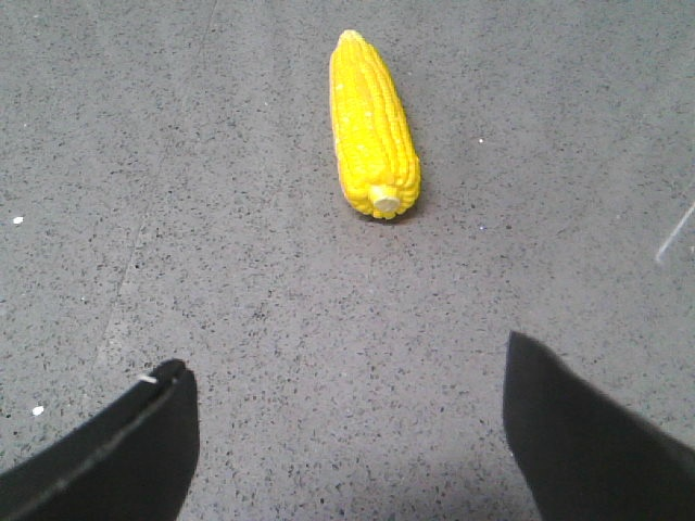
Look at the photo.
| the corn L/R of the fingertips | right |
| jaw tips to the corn forward along the gripper's axis (inches) | 8.7 |
| the corn height off gripper centerline, wrist view (inches; count down as positive) | -0.5 |
